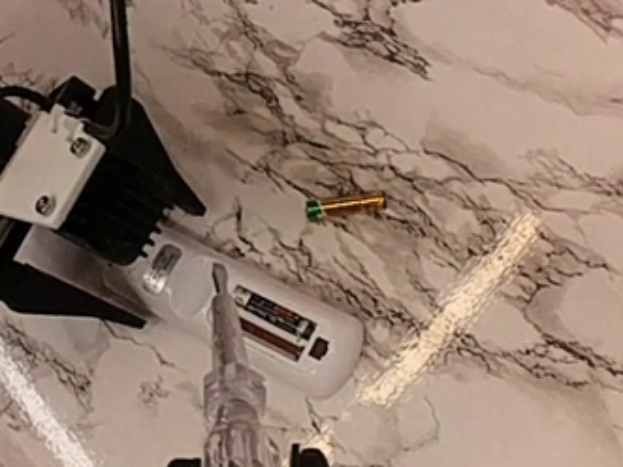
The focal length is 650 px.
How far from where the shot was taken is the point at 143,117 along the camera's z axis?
0.31 meters

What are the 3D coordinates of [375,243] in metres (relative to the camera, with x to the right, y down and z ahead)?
(0.034, 0.006, 0.347)

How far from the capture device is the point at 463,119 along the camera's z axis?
36.3 centimetres

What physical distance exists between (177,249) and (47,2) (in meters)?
0.22

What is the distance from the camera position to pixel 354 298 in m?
0.34

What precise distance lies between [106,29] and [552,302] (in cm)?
32.5

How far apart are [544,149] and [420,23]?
4.28 inches

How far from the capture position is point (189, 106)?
0.38m

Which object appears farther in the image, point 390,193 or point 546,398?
point 390,193

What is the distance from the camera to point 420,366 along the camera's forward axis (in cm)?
32.7

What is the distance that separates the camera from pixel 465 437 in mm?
315

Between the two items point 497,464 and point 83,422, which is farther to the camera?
point 83,422

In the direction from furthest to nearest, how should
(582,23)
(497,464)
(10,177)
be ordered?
(582,23) → (497,464) → (10,177)

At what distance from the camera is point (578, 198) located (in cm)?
34.3

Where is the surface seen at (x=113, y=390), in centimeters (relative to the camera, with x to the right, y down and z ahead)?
(-10.5, 8.7, 33.5)

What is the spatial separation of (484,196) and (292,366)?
13.8cm

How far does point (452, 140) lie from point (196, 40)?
0.17 m

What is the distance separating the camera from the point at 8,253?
0.886ft

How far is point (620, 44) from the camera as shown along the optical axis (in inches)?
14.45

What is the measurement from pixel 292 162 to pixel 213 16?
118mm

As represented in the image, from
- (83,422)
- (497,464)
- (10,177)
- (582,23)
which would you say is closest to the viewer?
(10,177)

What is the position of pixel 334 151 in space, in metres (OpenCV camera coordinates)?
(0.013, -0.046, 0.364)

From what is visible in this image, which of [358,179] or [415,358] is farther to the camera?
[358,179]
